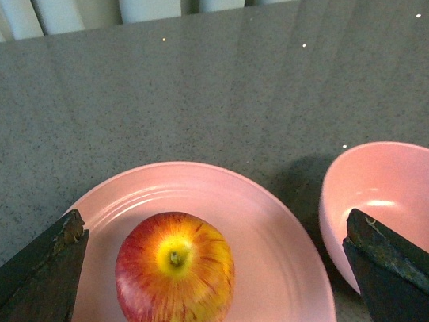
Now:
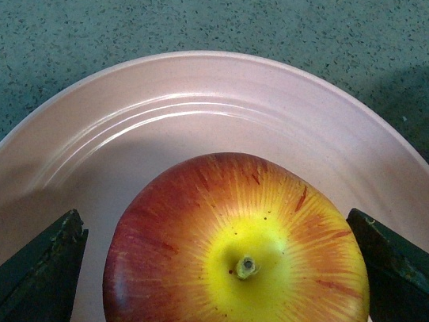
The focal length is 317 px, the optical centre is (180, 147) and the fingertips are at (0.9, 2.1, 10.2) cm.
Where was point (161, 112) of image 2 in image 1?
[146, 197]
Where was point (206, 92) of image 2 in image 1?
[172, 184]
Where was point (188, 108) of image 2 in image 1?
[162, 194]
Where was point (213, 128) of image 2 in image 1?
[176, 204]
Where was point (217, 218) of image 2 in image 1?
[162, 236]
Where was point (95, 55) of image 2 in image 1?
[107, 167]
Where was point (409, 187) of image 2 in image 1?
[287, 230]
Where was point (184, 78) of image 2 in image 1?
[158, 177]
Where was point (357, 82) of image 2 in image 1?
[267, 170]
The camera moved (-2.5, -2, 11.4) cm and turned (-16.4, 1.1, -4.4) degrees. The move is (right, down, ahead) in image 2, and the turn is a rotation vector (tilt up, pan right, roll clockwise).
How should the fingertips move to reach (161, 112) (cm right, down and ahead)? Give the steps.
Same point in image 1: (146, 197)
Lens distortion: small
Without the rotation = (146, 197) rotated by (16.4, -1.1, 4.4) degrees = (140, 103)
Shift in x = 140 - 161 = -21 px
Pixels from centre = 140 - 180 = -40 px
Depth = (focal length · move right - pixels from centre · move ahead) / shift = (317 · (-2.5) - (-40) · 11.4) / (-21) = (-792.5 - (-456)) / (-21) = -336.5 / (-21) = 16.0 cm
Right of the camera = (x - centre x) · depth / focal length = (161 - 180) · 16.0 / 317 = -1.0 cm
Down from the camera = (y - centre y) · depth / focal length = (112 - 147) · 16.0 / 317 = -1.8 cm
Offset = (right, down, depth) - fingertips = (-1.0, -1.8, 16.0) - (0.9, 2.1, 10.2) = (-1.9, -3.9, 5.8) cm
Between the fingers? no
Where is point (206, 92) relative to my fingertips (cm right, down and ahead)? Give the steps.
Same point in image 1: (172, 184)
Lens distortion: small
Without the rotation = (172, 184) rotated by (16.4, -1.1, 4.4) degrees = (166, 92)
Shift in x = 166 - 206 = -40 px
Pixels from centre = 166 - 180 = -14 px
Depth = (focal length · move right - pixels from centre · move ahead) / shift = (317 · (-2.5) - (-14) · 11.4) / (-40) = (-792.5 - (-159.6)) / (-40) = -632.9 / (-40) = 15.8 cm
Right of the camera = (x - centre x) · depth / focal length = (206 - 180) · 15.8 / 317 = 1.3 cm
Down from the camera = (y - centre y) · depth / focal length = (92 - 147) · 15.8 / 317 = -2.7 cm
Offset = (right, down, depth) - fingertips = (1.3, -2.7, 15.8) - (0.9, 2.1, 10.2) = (0.4, -4.8, 5.6) cm
Between the fingers? no
